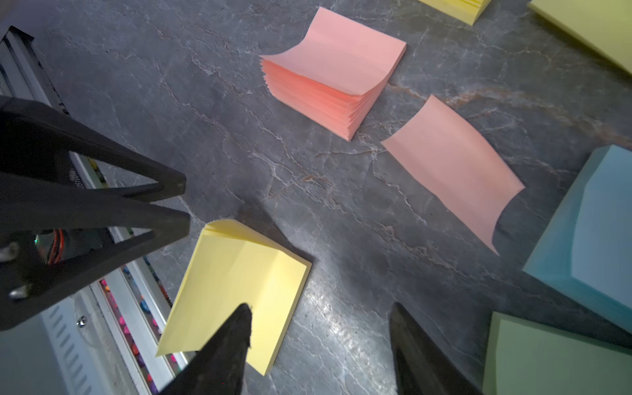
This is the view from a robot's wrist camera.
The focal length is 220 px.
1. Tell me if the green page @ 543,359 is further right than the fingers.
yes
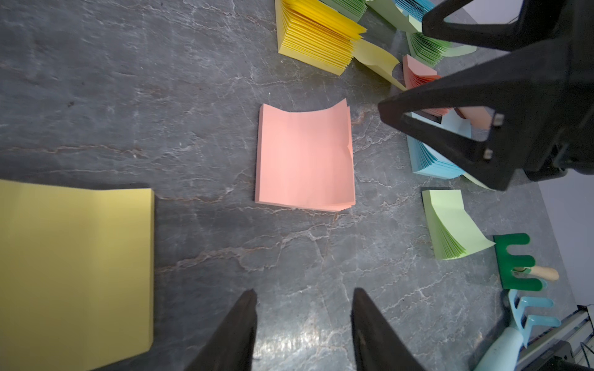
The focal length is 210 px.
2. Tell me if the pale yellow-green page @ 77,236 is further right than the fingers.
no
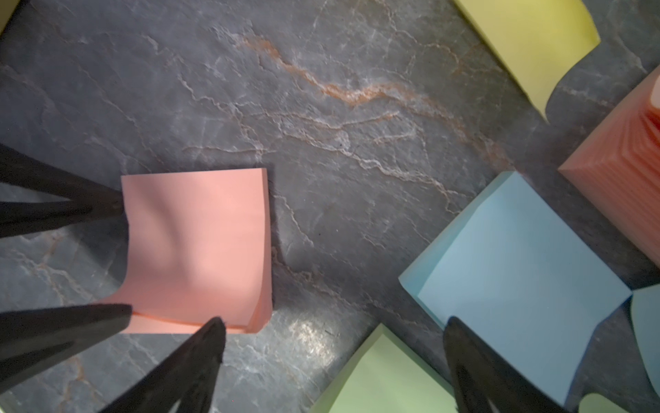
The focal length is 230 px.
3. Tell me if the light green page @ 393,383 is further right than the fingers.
yes
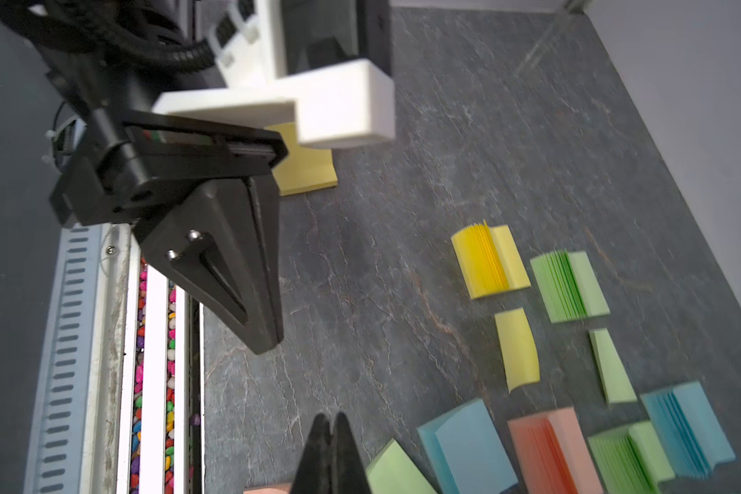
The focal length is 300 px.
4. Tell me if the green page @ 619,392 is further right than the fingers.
yes
